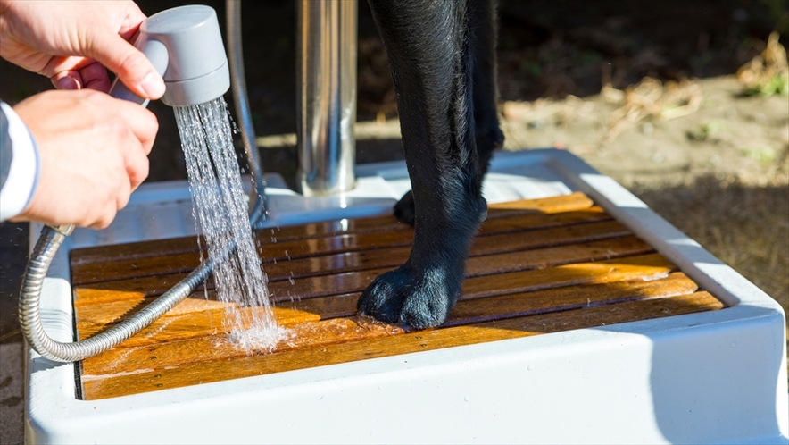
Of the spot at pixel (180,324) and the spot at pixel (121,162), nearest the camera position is the spot at pixel (121,162).
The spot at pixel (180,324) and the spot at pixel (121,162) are 252 millimetres apart.
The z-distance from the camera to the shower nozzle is 885 millimetres.
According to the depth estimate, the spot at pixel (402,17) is 955 millimetres from the camera.
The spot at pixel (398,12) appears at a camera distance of 954 millimetres.
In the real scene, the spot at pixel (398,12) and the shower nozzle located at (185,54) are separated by 170 millimetres, point to point.
